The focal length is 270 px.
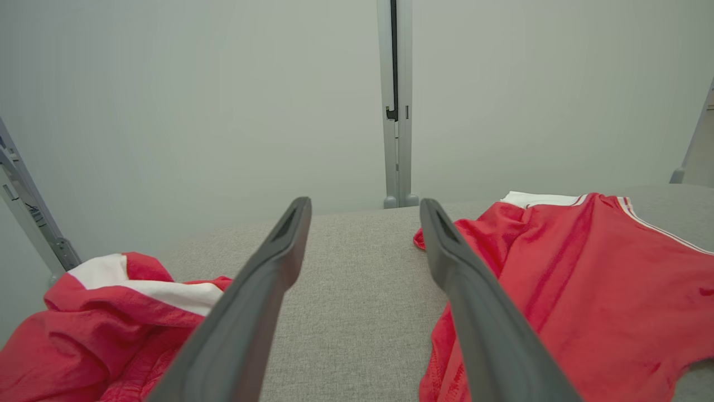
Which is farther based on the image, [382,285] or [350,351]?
[382,285]

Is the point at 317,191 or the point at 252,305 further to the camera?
the point at 317,191

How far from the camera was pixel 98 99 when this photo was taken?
2.147 ft

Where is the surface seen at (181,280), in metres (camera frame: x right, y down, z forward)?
(-0.234, 0.118, 0.357)

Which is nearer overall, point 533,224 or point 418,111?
point 533,224

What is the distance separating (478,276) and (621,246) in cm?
37.7

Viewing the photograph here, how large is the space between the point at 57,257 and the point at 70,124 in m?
0.457

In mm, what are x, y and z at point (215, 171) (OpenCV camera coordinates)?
(-396, -60, 757)

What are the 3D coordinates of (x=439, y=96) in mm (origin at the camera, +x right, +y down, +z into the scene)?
(218, -256, 721)

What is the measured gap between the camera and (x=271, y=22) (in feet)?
2.050

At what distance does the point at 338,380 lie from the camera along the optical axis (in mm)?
221

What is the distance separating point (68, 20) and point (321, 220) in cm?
76.1

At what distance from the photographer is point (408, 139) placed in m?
0.763

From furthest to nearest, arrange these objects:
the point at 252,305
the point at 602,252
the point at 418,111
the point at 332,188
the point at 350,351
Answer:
1. the point at 332,188
2. the point at 418,111
3. the point at 602,252
4. the point at 350,351
5. the point at 252,305

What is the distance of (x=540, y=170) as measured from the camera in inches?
32.78

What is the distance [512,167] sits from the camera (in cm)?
82.1

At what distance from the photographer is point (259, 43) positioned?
25.21 inches

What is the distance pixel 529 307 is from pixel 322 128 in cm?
61.5

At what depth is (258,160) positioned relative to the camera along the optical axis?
755 millimetres

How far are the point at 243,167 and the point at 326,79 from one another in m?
0.331

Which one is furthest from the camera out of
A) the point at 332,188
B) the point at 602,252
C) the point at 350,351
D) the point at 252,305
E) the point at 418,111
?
the point at 332,188

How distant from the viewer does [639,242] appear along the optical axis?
32.3cm

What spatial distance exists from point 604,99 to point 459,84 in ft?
1.475
